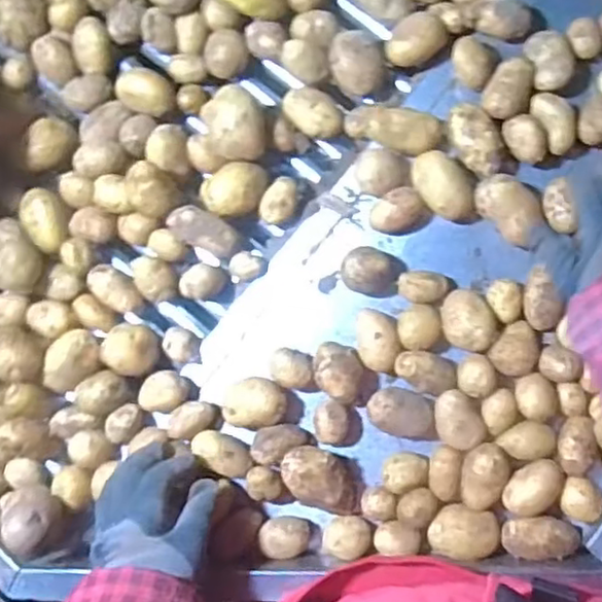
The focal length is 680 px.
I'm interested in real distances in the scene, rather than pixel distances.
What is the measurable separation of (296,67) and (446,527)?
0.440 meters

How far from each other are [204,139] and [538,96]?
0.313 meters

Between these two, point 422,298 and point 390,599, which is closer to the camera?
point 390,599

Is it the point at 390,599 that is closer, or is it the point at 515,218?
the point at 390,599

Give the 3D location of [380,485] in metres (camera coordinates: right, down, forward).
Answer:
(0.072, 0.163, 0.602)

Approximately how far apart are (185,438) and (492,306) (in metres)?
0.302

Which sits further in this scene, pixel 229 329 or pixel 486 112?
pixel 229 329

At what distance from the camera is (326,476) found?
590mm

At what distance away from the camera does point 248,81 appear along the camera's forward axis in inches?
26.90

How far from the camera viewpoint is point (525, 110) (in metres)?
0.601

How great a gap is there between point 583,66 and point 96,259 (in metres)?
0.507

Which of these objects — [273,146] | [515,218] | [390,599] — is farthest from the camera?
[273,146]

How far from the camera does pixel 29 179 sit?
0.733 m

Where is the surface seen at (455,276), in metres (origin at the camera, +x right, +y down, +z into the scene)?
(0.146, -0.023, 0.624)

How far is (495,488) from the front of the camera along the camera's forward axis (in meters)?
0.562

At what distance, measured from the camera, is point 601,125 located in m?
0.579

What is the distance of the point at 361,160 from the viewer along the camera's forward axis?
2.025 ft

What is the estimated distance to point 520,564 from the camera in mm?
573

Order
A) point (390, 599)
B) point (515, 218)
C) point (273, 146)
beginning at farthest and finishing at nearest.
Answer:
1. point (273, 146)
2. point (515, 218)
3. point (390, 599)

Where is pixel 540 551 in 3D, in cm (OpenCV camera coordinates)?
(20.1, 20.9, 55.2)

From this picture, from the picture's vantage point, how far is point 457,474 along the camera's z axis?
0.586 metres

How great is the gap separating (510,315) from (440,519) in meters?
0.187

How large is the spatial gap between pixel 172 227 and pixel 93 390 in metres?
0.162
